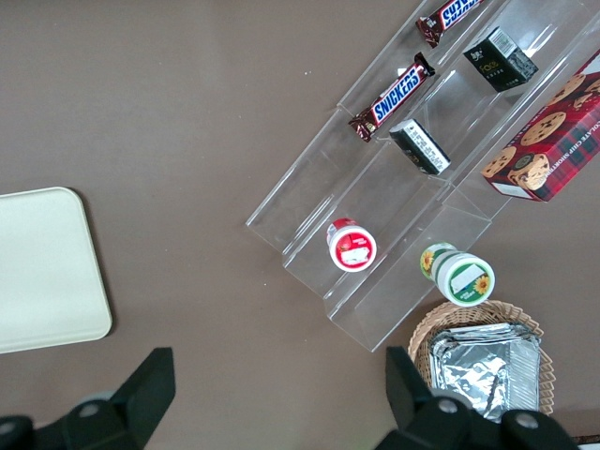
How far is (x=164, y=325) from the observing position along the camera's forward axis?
24.62 inches

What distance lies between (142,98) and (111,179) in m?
0.133

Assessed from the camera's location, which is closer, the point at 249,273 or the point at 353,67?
the point at 353,67

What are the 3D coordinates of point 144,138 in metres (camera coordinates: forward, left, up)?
(0.570, 0.246, 0.128)

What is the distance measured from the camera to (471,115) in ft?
1.881

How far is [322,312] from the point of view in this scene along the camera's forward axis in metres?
0.627

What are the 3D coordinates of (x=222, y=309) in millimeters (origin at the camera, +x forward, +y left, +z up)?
(623, 139, -147)

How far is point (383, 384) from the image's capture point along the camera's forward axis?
0.674 meters

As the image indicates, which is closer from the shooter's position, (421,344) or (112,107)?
(112,107)

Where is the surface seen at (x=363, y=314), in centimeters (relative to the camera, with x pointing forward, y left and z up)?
(54.6, -8.4, -13.6)

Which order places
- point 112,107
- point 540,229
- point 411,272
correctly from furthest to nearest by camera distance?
1. point 540,229
2. point 112,107
3. point 411,272

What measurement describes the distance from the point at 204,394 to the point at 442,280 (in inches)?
18.61

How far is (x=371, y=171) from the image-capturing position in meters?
0.584

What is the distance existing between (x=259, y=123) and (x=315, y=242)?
8.04 inches

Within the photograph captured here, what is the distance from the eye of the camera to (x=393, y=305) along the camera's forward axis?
1.719 ft

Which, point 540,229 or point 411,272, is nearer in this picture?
point 411,272

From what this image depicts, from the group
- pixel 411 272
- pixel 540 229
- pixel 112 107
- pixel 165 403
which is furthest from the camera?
pixel 540 229

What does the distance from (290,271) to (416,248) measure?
212 mm

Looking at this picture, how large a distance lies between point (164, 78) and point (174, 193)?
17.2 centimetres

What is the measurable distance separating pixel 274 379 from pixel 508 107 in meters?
0.572

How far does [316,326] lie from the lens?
0.634 m

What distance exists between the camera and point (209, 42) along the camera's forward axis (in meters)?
0.547

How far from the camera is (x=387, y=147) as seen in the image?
57.3cm
